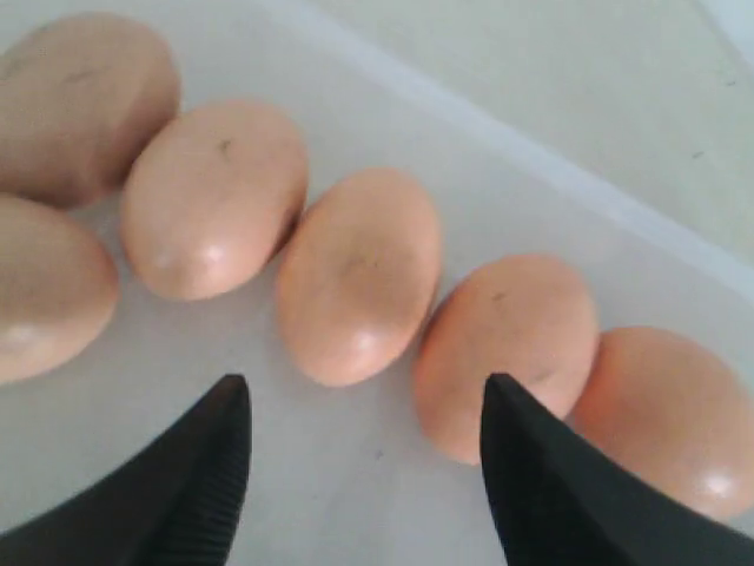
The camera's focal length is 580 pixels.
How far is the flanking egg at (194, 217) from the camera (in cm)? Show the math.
Actual size ~ 5.4 cm
Edges: (141, 277), (286, 116)
Size in the image = sqrt((286 - 141)**2 + (277 - 116)**2) = 217 px
Depth = focal length * actual size / size in the image = 580 * 5.4 / 217 = 14.4 cm
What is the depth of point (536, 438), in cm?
9.2
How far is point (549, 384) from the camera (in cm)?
13.7
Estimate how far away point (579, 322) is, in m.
0.143
